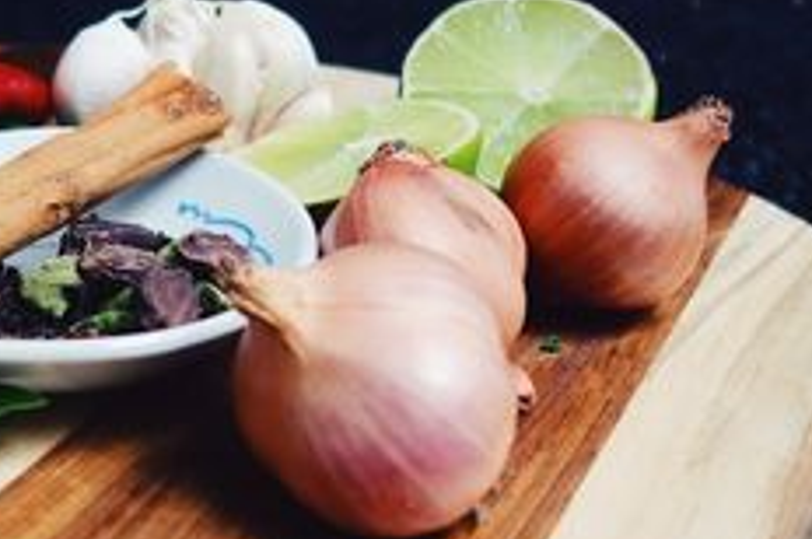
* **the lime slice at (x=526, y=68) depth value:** 484 mm
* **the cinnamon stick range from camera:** 438 mm
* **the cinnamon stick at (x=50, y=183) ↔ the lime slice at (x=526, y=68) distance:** 117 mm
